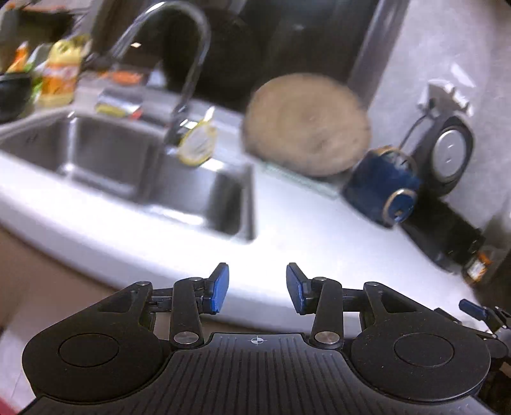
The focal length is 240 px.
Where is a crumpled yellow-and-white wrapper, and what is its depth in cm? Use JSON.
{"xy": [198, 143], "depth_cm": 61.4}
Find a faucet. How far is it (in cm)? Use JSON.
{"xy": [197, 65], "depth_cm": 53.3}
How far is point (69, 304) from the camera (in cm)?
26.4
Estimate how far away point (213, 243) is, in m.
0.318
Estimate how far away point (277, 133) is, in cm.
69.7
